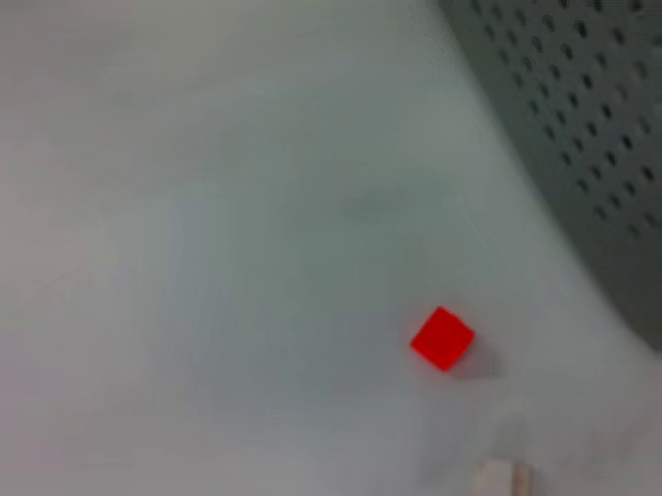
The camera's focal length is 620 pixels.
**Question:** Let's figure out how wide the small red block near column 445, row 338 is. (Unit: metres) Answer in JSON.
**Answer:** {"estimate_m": 0.017}

